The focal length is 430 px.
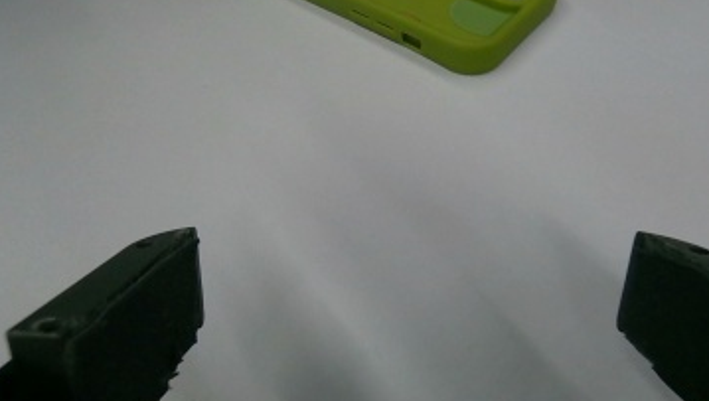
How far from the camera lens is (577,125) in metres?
0.158

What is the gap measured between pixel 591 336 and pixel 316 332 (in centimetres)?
7.7

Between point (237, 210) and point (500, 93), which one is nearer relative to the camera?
point (237, 210)

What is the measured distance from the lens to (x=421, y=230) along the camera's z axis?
139 mm

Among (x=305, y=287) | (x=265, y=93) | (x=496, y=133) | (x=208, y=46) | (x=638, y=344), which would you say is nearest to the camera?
(x=638, y=344)

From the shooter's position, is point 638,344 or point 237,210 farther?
point 237,210

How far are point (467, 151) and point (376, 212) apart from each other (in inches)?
1.64

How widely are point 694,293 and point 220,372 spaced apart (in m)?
0.111

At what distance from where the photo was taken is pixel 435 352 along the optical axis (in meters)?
0.117

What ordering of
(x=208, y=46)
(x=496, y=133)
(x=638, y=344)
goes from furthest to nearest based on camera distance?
1. (x=208, y=46)
2. (x=496, y=133)
3. (x=638, y=344)

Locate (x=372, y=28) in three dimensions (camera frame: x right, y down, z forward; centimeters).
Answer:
(0.8, -7.8, 19.5)

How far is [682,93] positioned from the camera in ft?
0.535

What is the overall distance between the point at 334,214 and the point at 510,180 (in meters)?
0.062

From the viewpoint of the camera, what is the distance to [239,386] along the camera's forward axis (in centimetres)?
11.7

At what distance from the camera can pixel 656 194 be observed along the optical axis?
0.139 m

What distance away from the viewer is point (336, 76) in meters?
0.183

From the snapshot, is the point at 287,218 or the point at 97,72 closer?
the point at 287,218

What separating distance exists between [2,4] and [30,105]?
92 millimetres

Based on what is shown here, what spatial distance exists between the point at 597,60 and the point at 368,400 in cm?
16.2

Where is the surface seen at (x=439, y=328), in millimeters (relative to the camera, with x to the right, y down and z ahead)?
(24, 37, 121)

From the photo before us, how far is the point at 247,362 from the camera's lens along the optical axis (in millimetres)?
120

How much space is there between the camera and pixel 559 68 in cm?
17.6

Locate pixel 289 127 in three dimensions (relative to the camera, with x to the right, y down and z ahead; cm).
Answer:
(-2.5, -2.8, 16.9)
